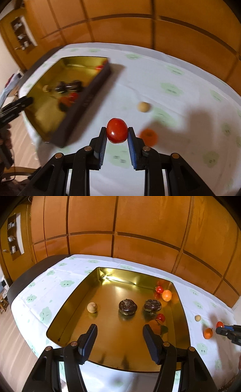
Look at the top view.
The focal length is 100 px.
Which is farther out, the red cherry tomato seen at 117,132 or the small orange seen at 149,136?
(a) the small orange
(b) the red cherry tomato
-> (a) the small orange
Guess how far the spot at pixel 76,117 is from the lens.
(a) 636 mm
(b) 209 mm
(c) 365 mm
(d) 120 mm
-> (b) 209 mm
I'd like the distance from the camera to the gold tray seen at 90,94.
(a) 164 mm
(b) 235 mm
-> (b) 235 mm
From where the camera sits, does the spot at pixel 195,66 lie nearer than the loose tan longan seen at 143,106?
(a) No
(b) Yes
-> (a) No
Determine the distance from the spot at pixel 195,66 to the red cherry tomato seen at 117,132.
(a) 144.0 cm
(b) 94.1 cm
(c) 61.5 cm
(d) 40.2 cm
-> (d) 40.2 cm
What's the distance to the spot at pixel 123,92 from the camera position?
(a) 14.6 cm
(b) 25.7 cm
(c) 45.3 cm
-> (b) 25.7 cm
